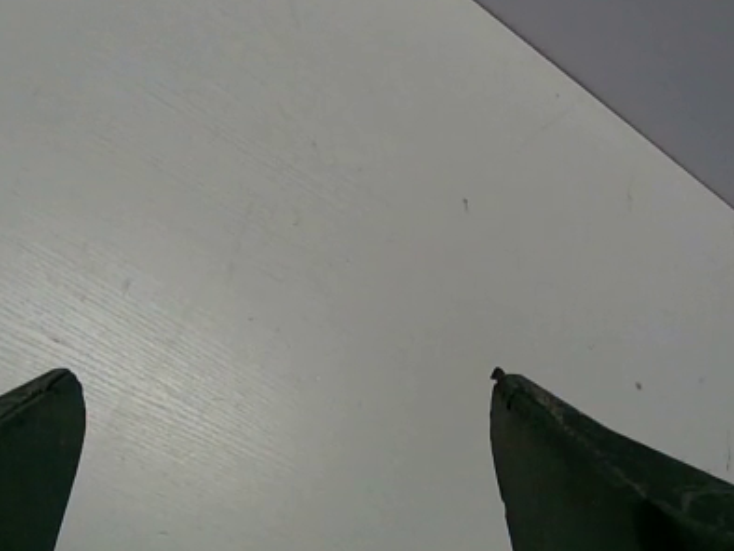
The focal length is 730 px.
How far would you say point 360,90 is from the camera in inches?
21.06

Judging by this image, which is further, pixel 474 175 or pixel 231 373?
pixel 474 175

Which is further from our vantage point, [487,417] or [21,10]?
[487,417]

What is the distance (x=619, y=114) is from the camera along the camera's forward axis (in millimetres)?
661

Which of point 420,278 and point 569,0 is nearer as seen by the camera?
point 420,278

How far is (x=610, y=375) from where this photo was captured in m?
0.584

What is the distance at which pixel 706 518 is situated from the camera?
7.6cm

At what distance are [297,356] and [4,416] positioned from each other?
354mm

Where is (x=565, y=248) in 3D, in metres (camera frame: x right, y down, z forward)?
(0.156, -0.021, 0.594)

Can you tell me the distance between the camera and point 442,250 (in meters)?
0.535

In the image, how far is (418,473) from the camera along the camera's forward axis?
483 millimetres

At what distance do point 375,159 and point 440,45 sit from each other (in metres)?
0.122

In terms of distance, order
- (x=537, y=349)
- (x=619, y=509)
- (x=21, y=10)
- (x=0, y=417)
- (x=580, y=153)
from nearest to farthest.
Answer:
1. (x=619, y=509)
2. (x=0, y=417)
3. (x=21, y=10)
4. (x=537, y=349)
5. (x=580, y=153)

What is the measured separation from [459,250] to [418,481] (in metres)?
0.169

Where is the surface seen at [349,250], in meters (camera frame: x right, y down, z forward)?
(-0.013, -0.017, 0.498)

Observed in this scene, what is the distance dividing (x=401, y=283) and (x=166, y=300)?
16.5cm

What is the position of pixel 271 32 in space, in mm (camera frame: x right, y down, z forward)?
(-67, -168, 511)

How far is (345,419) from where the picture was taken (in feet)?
1.533

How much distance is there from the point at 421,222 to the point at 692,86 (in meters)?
0.260

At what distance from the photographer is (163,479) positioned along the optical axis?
40.4 centimetres

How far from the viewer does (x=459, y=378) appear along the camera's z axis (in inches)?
20.32

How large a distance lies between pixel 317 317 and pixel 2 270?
0.629 feet

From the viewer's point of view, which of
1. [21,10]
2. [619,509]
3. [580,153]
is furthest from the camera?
[580,153]
